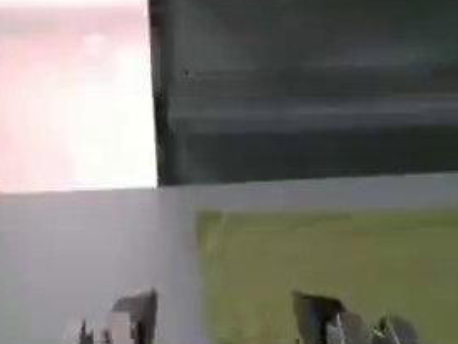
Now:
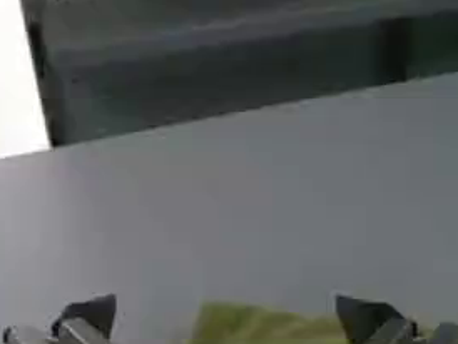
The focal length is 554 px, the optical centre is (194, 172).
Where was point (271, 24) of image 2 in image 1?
[375, 114]
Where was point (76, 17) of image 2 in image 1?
[198, 92]
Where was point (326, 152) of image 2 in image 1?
[375, 219]
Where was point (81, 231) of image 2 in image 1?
[155, 248]
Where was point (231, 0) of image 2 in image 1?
[341, 90]
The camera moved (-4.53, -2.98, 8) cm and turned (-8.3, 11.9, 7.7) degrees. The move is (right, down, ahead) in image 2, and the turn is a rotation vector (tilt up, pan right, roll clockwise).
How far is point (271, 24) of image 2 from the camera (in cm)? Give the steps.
In image 1: (375, 114)
Lens distortion: small
Corrected for the turn = (375, 114) rotated by (8.3, -11.9, -7.7) degrees = (243, 19)
Parallax in x = 243 - 271 = -28 px
Pixels from centre = 243 - 194 = 49 px
Depth = (focal length · move right - pixels from centre · move ahead) / parallax = (554 · (-4.53) - 49 · 8) / (-28) = (-2509.62 - 392) / (-28) = -2901.62 / (-28) = 103.6 cm
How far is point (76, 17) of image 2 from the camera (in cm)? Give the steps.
In image 1: (198, 92)
Lens distortion: small
Corrected for the turn = (198, 92) rotated by (8.3, -11.9, -7.7) degrees = (63, 13)
Parallax in x = 63 - 76 = -13 px
Pixels from centre = 63 - 194 = -131 px
Depth = (focal length · move right - pixels from centre · move ahead) / parallax = (554 · (-4.53) - (-131) · 8) / (-13) = (-2509.62 - (-1048)) / (-13) = -1461.62 / (-13) = 112.4 cm
